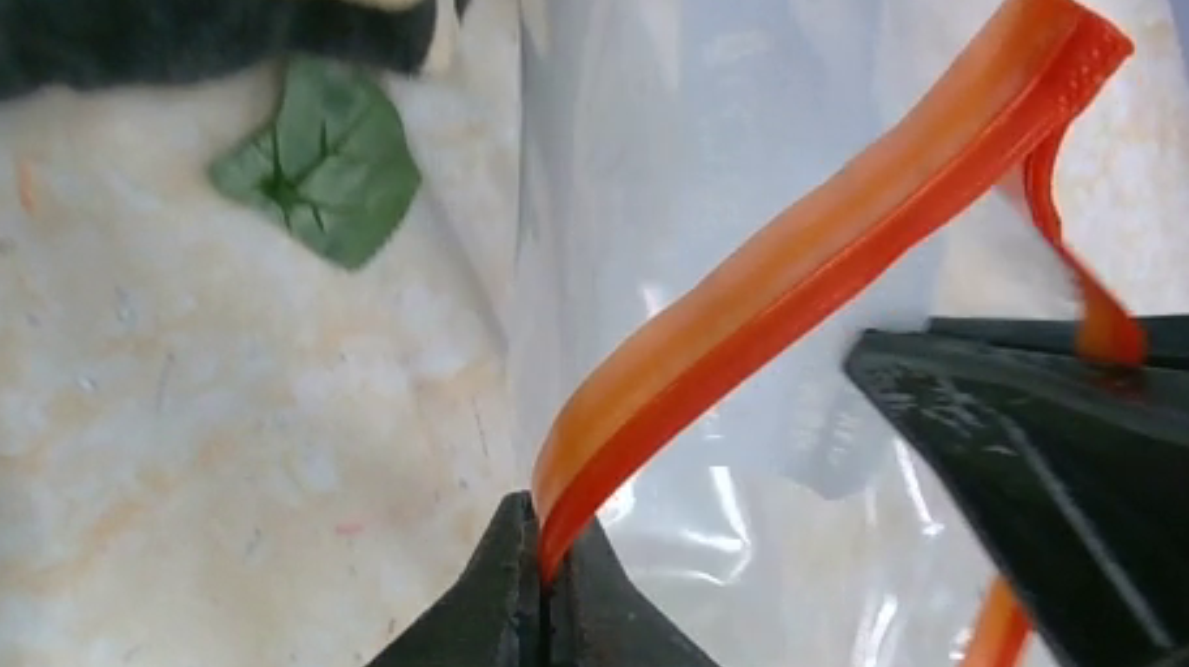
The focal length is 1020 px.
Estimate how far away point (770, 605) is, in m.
0.392
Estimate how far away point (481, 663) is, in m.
0.087
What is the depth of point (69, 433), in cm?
29.4
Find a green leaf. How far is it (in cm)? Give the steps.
Pixel: (327, 170)
Edges: (282, 223), (385, 95)
Size in pixels = sqrt((385 - 282)^2 + (223 - 95)^2) = 164 px
Real size ≈ 5.4 cm
Distance from the camera = focal length * real size / size in pixels = 1020 * 5.4 / 164 = 33.6 cm
